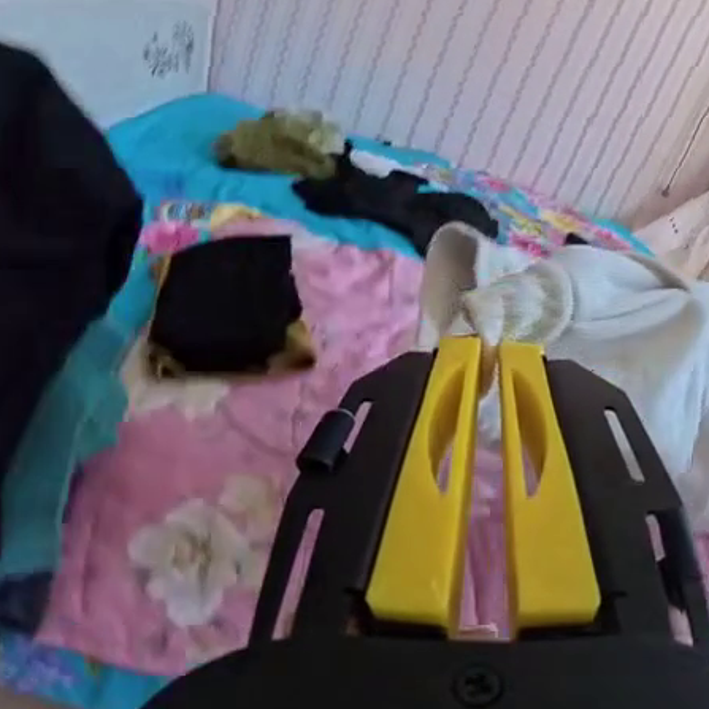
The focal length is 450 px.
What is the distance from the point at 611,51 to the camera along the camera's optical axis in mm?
1665

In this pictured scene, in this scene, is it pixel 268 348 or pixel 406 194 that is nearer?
pixel 268 348

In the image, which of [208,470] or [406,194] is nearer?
[208,470]

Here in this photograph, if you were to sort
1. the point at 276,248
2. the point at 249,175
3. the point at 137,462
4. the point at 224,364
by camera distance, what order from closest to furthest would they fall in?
the point at 137,462, the point at 224,364, the point at 276,248, the point at 249,175

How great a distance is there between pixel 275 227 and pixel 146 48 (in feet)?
3.197

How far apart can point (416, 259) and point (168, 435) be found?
2.286ft

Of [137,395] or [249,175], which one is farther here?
[249,175]

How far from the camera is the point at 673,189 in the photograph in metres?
2.059

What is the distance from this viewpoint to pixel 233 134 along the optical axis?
1.332m

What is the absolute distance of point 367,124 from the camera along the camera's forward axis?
6.673 feet

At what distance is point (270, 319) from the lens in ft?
2.254

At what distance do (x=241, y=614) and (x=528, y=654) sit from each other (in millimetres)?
434

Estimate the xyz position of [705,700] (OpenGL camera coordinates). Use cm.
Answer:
(3.9, -4.5, -3.4)

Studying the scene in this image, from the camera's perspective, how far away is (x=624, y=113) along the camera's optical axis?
1.850 meters

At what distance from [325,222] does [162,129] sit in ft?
2.583

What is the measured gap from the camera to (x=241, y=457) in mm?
534

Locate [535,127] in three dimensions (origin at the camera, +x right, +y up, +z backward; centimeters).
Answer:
(86.6, 117.3, -196.7)

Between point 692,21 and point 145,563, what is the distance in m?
2.926

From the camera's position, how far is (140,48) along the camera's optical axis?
1251 millimetres

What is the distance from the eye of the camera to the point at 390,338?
2.637 ft

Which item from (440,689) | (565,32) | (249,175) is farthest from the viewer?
(565,32)

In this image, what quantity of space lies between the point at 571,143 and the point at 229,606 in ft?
7.997

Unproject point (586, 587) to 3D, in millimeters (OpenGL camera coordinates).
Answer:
(33, -37, -57)
